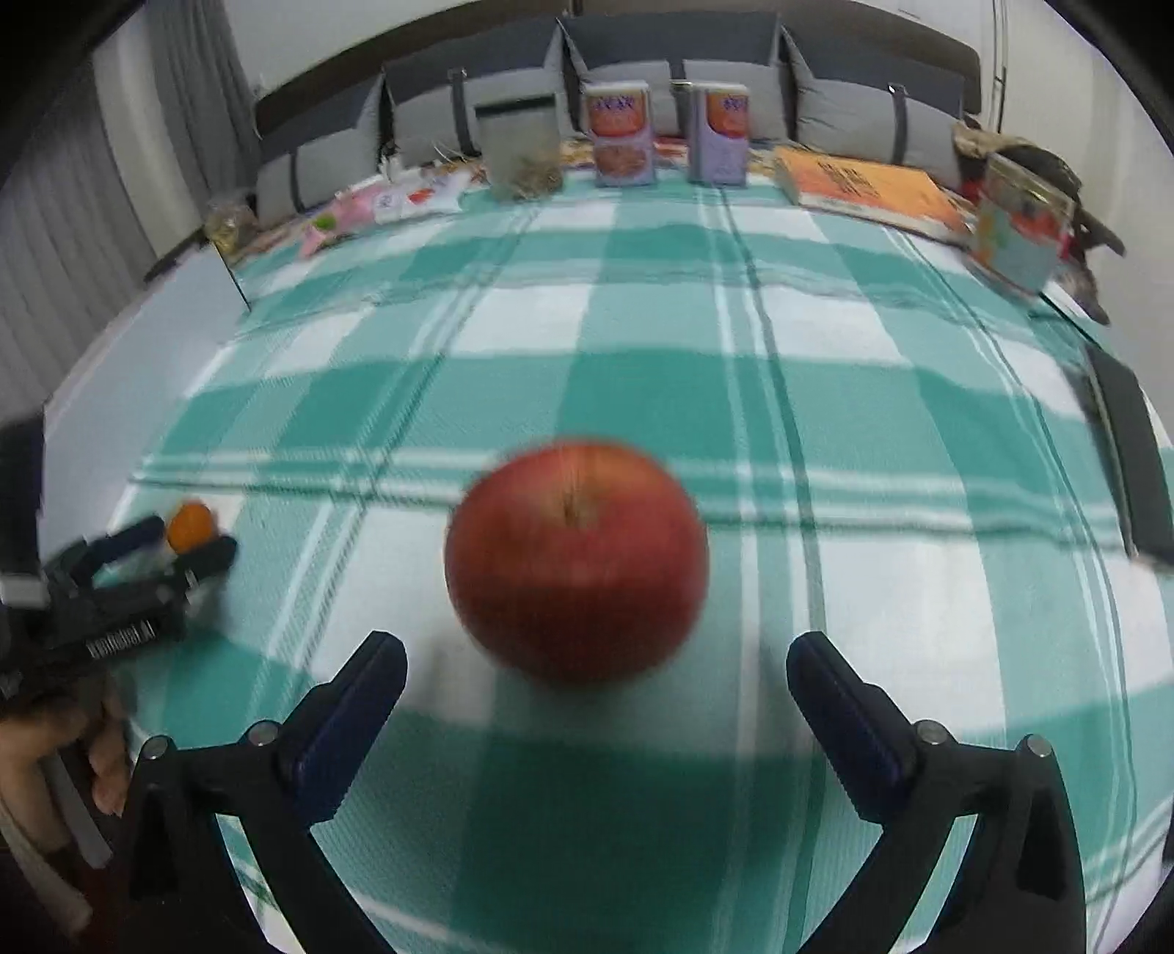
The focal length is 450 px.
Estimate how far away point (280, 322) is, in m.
0.319
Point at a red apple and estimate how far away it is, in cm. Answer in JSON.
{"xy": [577, 555], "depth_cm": 9.4}
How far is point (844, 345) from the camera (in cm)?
20.5
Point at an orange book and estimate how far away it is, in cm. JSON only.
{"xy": [899, 197], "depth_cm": 31.0}
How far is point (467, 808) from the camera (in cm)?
10.8
